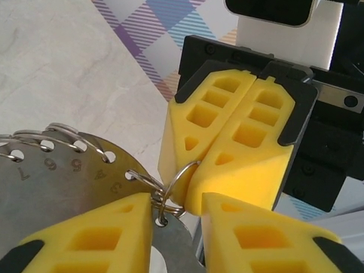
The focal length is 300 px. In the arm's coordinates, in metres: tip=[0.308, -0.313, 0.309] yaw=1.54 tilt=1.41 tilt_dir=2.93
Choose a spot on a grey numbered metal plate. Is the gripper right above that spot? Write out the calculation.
Grey numbered metal plate: at (29, 194)
Going straight down, the gripper lands at: (177, 208)
Offset right in the image ~ -0.035 m
Offset up in the image ~ 0.002 m
Image right, in the arm's axes = (cos(yaw), sin(yaw)) = (cos(1.54), sin(1.54)) = (0.031, 1.000)
Image up, in the arm's axes = (-sin(yaw), cos(yaw)) = (-1.000, 0.031)
Move = offset right * image right + offset up * image up = -0.035 * (0.031, 1.000) + 0.002 * (-1.000, 0.031) = (-0.003, -0.035) m
New position = tip + move = (0.308, -0.313) + (-0.003, -0.035) = (0.305, -0.348) m
Length of the move = sqrt((-0.003)**2 + (-0.035)**2) = 0.035 m
Lined up (within 0.02 m)? 0.035 >= 0.02, so no
